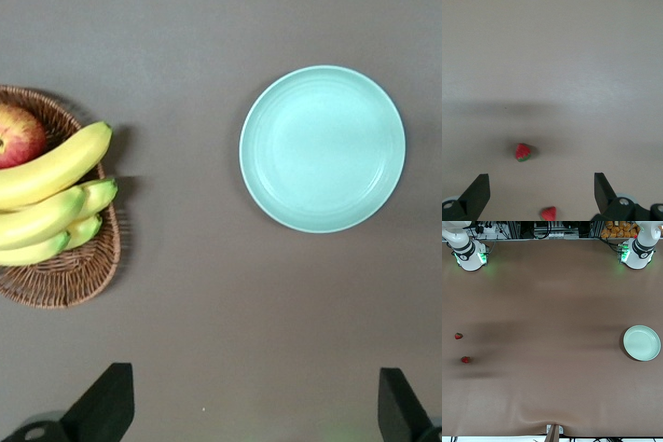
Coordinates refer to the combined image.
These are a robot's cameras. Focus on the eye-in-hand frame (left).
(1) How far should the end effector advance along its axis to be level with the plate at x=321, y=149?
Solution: 369 mm
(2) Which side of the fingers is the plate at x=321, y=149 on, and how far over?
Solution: 58 mm to the right
